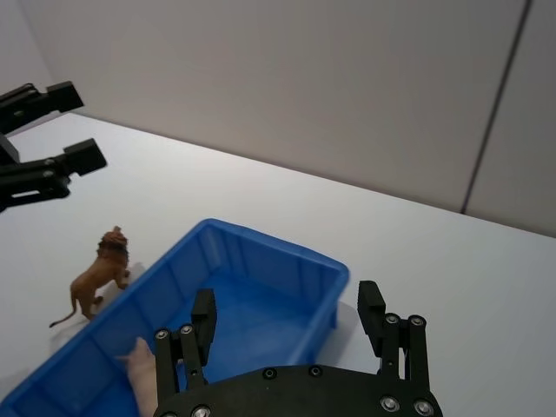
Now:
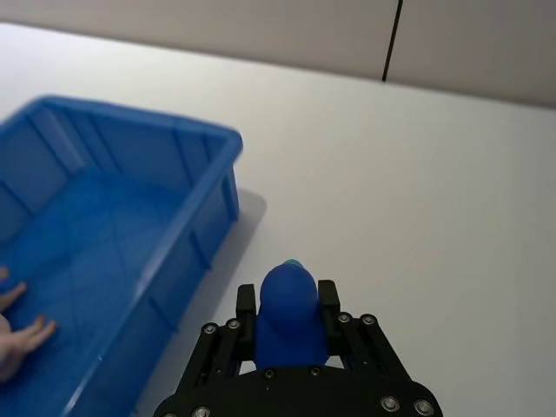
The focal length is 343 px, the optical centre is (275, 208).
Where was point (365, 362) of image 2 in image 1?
on the gripper
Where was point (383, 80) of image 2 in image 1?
[463, 211]
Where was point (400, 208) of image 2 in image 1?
[475, 338]
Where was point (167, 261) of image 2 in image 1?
[298, 365]
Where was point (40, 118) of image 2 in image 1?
[203, 234]
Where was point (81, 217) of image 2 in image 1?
[218, 308]
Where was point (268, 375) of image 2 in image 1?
on the gripper
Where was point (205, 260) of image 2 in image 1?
[313, 361]
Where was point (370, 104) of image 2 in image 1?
[450, 234]
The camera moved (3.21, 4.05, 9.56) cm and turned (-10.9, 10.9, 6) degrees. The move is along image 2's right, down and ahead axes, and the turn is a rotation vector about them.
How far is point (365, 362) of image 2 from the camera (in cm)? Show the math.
In image 1: it moves with the camera, so can't triangulate
Depth by eye ≈ 13.6 cm
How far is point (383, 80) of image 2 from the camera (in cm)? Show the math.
In image 1: (463, 211)
Lens distortion: small
Corrected for the turn = (463, 211) rotated by (10.9, -10.9, -6) degrees = (384, 132)
Parallax in y = 132 - 80 = 52 px
Pixels from centre = 132 - 208 = -76 px
Depth = (focal length · move down - pixels from centre · move ahead) / parallax = (343 · 4.05 - (-76) · 9.56) / 52 = (1389.15 - (-726.56)) / 52 = 2115.71 / 52 = 40.7 cm
